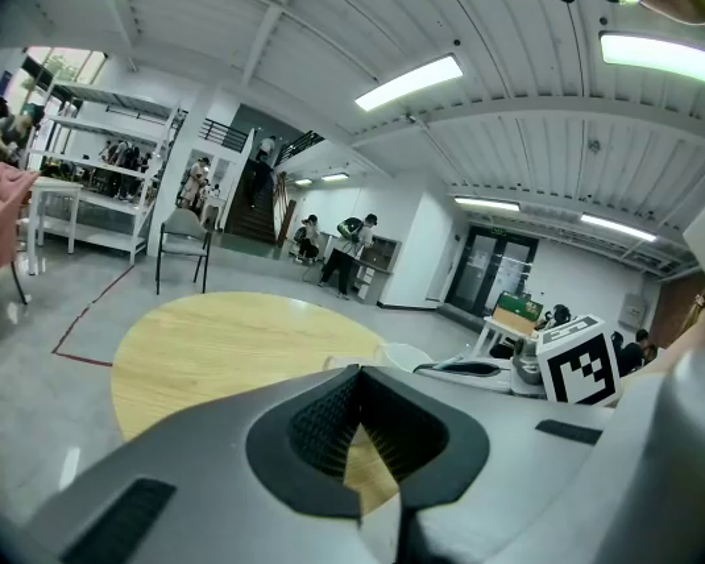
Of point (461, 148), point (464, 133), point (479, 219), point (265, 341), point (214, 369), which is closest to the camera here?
point (214, 369)

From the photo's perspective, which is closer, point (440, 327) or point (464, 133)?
point (464, 133)

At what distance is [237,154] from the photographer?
672.9 centimetres

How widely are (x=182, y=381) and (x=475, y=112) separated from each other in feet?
9.581

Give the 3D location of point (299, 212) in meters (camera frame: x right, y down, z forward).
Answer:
(-1.808, -2.360, 6.462)

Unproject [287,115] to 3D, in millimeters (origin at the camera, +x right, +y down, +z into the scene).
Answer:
(-1121, -2839, 2701)

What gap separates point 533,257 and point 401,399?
240.46 inches

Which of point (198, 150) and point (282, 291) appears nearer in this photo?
point (282, 291)

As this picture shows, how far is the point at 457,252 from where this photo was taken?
5.221m

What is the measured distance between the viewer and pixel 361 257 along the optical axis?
4437 mm

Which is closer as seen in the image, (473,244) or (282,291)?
(282,291)

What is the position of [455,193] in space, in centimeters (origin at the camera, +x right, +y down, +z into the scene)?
(228.2, -197.5, 388.4)

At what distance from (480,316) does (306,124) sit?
6074 millimetres

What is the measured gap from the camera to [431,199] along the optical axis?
3869 millimetres

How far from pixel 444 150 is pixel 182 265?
14.470 ft

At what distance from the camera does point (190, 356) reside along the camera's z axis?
0.271 meters

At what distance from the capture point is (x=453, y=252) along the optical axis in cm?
508.8

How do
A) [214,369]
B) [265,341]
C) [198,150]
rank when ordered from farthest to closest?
[198,150] > [265,341] > [214,369]

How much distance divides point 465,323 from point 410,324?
7.813ft

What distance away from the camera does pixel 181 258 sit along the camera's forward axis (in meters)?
2.576

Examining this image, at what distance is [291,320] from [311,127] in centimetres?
375.1

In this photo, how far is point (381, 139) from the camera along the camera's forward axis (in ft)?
9.196

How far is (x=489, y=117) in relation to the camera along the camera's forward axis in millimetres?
1514
